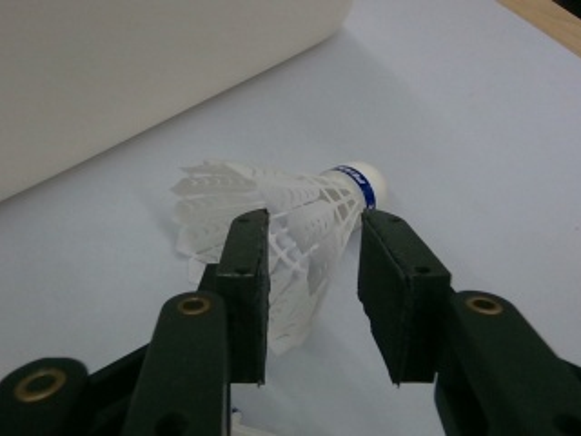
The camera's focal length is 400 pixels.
In this picture, how far from the camera is pixel 429,297 (centimetres)? No need to be exact. Reply in plain English.
Answer: Somewhere near 7 cm.
camera to pixel 462,75 distance pls
Measure in centimetres. No need to be exact. Reply in plain English.
Answer: Roughly 23 cm.
Is pixel 407,62 less than 50 cm from the camera? (Y/N)
Answer: Y
